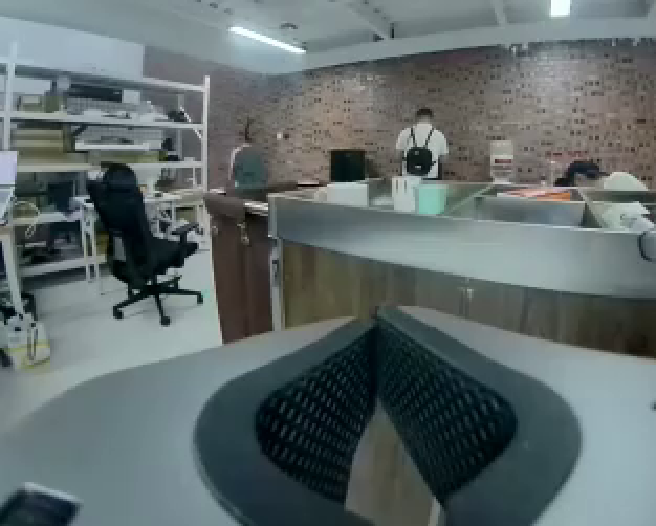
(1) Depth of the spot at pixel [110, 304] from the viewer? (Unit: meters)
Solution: Around 2.32 meters
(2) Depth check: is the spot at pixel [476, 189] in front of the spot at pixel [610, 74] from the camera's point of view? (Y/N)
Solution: Y
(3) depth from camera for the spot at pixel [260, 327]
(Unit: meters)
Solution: Around 0.77 meters
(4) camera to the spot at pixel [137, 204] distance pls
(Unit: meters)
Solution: Around 1.78 meters
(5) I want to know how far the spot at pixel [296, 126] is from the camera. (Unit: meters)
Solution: Around 4.54 meters
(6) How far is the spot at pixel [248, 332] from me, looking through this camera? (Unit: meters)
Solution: Around 0.82 meters
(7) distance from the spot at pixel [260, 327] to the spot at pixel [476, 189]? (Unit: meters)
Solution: Around 0.62 meters
